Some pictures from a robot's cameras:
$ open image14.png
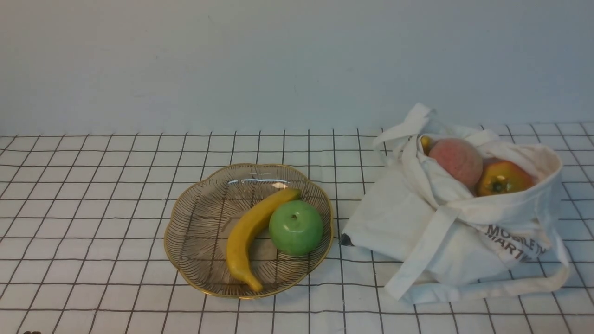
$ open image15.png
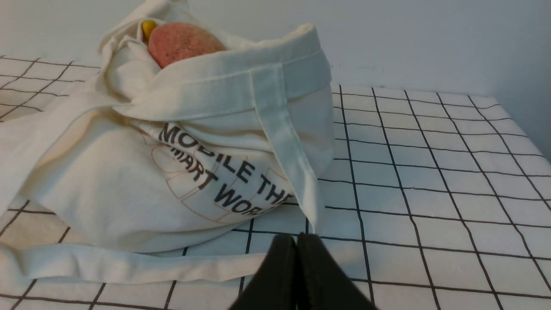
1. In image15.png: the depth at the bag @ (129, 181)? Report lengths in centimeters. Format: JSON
{"answer_cm": 23.1}
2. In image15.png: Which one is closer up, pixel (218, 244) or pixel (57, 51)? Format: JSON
{"answer": "pixel (218, 244)"}
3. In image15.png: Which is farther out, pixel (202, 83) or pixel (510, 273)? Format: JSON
{"answer": "pixel (510, 273)"}
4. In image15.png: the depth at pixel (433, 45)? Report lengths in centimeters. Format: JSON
{"answer_cm": 49.9}
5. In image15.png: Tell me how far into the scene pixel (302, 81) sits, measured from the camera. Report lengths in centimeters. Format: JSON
{"answer_cm": 24.9}
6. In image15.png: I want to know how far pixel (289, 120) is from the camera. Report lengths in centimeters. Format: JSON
{"answer_cm": 24.3}
